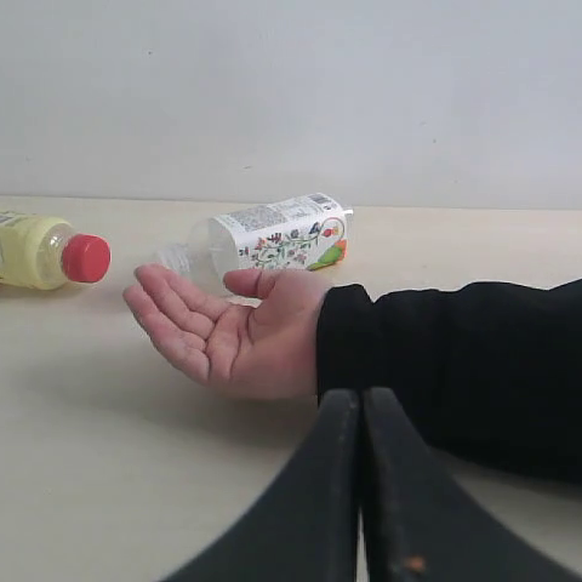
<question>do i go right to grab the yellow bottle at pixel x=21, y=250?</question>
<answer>Nope.</answer>
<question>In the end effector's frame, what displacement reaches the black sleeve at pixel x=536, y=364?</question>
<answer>8.8 centimetres right, then 7.1 centimetres down, then 15.1 centimetres forward.</answer>
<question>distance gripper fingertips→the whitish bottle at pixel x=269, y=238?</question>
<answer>About 38.0 centimetres.</answer>
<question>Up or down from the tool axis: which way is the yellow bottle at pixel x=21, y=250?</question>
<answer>Down.</answer>
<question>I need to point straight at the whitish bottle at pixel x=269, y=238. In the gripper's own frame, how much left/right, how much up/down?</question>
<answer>6.5 centimetres left, then 7.6 centimetres down.</answer>
